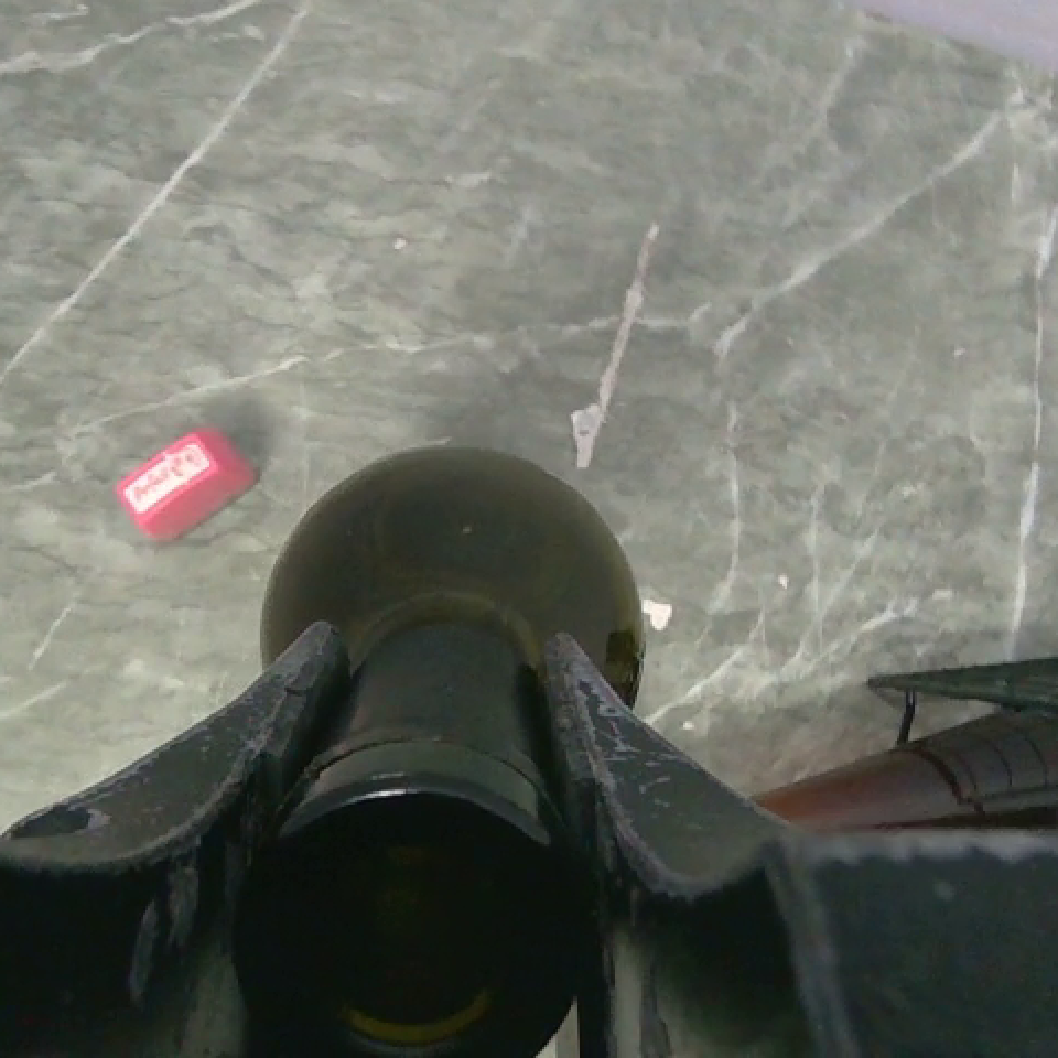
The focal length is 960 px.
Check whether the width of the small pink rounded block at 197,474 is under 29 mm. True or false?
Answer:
false
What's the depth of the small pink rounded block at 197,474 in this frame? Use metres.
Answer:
0.322 m
